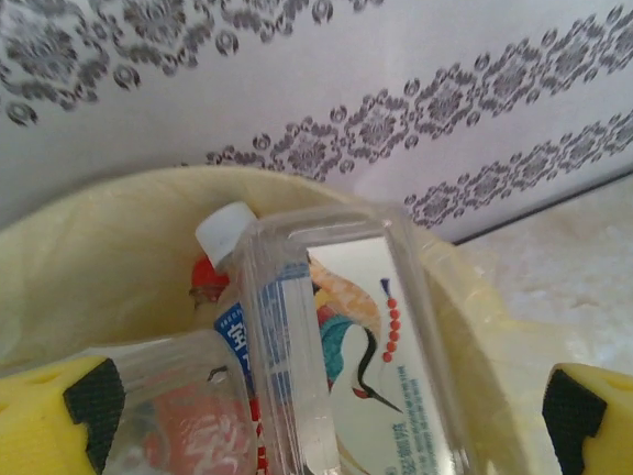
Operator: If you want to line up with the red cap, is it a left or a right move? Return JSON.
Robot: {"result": "left"}
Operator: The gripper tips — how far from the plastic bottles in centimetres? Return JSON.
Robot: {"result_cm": 12}
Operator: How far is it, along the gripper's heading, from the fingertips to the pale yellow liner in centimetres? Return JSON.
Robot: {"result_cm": 13}
